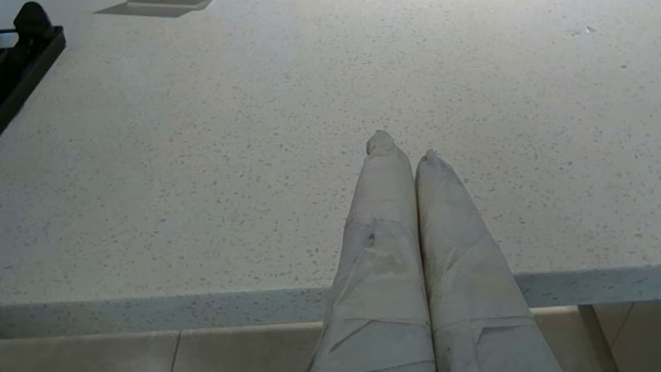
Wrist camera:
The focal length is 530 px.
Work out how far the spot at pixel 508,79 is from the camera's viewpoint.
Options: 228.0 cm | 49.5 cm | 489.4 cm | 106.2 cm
49.5 cm
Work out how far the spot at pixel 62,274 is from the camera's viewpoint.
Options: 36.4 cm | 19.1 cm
36.4 cm
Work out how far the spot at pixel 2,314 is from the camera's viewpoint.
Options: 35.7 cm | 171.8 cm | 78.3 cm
35.7 cm
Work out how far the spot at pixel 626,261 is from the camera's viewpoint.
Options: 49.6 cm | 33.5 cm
33.5 cm
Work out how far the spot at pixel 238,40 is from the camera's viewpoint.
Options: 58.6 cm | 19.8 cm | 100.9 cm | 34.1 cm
58.6 cm
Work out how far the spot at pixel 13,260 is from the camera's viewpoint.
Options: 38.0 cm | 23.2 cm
38.0 cm
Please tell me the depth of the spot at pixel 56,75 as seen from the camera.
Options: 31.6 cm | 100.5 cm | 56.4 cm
56.4 cm
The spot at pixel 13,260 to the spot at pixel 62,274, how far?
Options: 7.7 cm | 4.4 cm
4.4 cm
